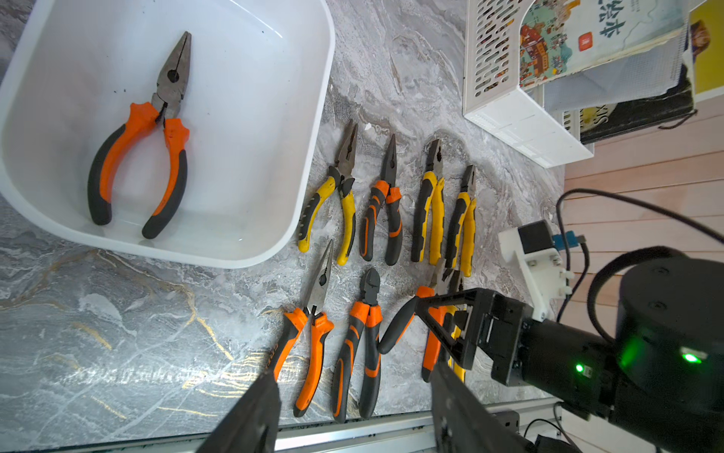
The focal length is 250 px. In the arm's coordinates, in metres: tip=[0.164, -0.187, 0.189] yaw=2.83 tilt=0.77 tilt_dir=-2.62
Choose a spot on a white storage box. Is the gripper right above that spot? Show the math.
White storage box: pixel (271, 130)
Where the gripper would land: (253, 300)
Gap right in the picture ≈ 0.012 m
Gap up in the picture ≈ 0.159 m
Picture right, in the arm's axes = (cos(yaw), sin(yaw)) = (cos(2.83), sin(2.83)) = (-0.952, 0.307)
Picture up, in the arm's axes = (-sin(yaw), cos(yaw)) = (-0.307, -0.952)
Move = gap right × picture right + gap up × picture up = 0.012 × (-0.952, 0.307) + 0.159 × (-0.307, -0.952) = (-0.060, -0.148) m
Target = tip + move = (0.164, -0.187) + (-0.060, -0.148) = (0.104, -0.335) m
Distance to move = √((-0.060)² + (-0.148)²) = 0.160 m
Lined up (within 0.02 m)? 0.160 ≥ 0.02, so no
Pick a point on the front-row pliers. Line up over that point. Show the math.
Front-row pliers: pixel (313, 345)
Where the gripper would land: (253, 300)
Gap right in the picture ≈ 0.057 m
Gap up in the picture ≈ -0.046 m
Picture right, in the arm's axes = (cos(yaw), sin(yaw)) = (cos(2.83), sin(2.83)) = (-0.952, 0.307)
Picture up, in the arm's axes = (-sin(yaw), cos(yaw)) = (-0.307, -0.952)
Move = gap right × picture right + gap up × picture up = 0.057 × (-0.952, 0.307) + (-0.046) × (-0.307, -0.952) = (-0.040, 0.061) m
Target = tip + move = (0.164, -0.187) + (-0.040, 0.061) = (0.124, -0.126) m
Distance to move = √((-0.040)² + 0.061²) = 0.073 m
Lined up already (within 0.02 m)? 0.073 ≥ 0.02, so no
